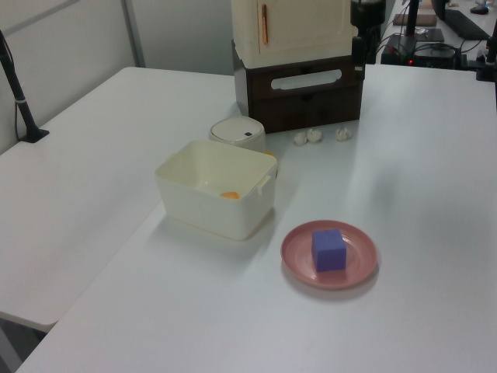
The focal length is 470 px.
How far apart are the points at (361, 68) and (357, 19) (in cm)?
10.7
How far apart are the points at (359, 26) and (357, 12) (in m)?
0.030
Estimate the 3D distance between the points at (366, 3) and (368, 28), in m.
0.052
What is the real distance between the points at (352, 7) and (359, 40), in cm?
7.7
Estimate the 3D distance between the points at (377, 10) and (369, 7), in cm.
2.0
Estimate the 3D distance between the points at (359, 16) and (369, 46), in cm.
6.9
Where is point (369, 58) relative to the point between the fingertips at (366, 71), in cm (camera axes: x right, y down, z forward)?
1.3, -3.6, 2.4
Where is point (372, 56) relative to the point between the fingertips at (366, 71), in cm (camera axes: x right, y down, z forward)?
1.9, -4.0, 1.7
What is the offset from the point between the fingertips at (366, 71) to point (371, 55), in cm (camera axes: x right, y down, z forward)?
1.7, -4.1, 1.7
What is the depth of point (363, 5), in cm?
102.3
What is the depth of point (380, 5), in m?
1.002
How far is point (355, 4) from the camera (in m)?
1.030
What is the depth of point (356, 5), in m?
1.021
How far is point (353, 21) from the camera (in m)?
1.036
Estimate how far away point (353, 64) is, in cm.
104.7
